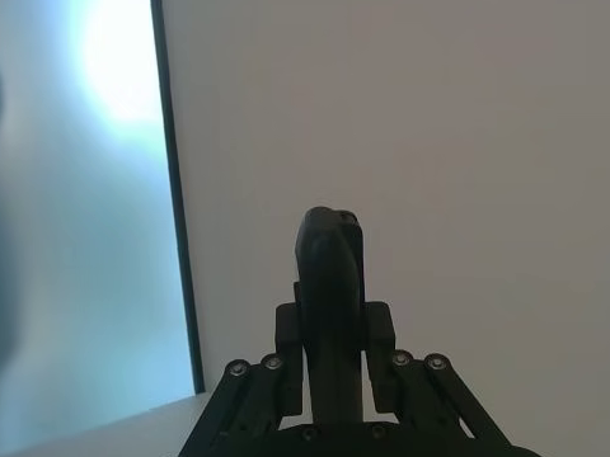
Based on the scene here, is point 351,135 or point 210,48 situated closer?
point 351,135

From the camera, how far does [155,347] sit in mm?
1092

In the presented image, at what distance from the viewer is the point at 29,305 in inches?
39.40

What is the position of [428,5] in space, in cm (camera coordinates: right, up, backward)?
(12.5, 22.5, -49.7)

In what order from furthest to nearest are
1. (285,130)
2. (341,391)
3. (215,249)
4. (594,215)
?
(215,249) > (285,130) > (594,215) > (341,391)

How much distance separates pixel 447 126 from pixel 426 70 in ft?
0.211

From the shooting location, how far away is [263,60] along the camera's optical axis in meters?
0.749

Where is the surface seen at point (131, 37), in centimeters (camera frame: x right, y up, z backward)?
(-34.8, 38.5, -100.2)

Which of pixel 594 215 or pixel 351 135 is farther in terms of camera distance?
pixel 351 135

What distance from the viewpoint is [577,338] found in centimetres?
41.9

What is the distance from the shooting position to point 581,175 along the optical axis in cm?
39.9

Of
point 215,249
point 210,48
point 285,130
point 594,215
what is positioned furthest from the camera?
point 215,249

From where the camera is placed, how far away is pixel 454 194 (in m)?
0.502

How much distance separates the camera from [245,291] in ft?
2.929

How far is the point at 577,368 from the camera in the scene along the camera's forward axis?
423mm

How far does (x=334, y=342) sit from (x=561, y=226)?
0.338m

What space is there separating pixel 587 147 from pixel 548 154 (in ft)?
0.109

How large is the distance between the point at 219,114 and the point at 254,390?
0.790m

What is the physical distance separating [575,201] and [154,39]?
2.899 feet

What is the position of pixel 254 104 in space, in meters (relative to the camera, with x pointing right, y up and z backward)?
(-0.078, 0.195, -0.785)

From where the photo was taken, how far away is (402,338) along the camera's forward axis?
0.585m

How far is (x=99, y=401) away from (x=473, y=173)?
0.940m

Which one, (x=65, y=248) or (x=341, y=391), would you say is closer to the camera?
(x=341, y=391)
